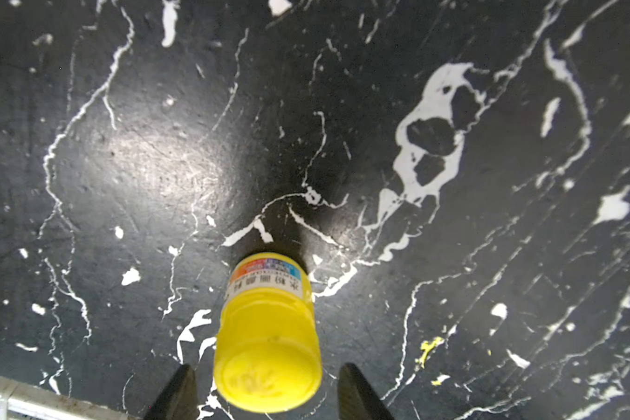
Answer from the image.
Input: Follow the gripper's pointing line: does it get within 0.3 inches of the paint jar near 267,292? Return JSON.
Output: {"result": false}
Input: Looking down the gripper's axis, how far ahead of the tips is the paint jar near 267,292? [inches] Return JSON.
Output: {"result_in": 0.6}
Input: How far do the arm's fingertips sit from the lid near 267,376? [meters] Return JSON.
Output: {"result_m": 0.006}
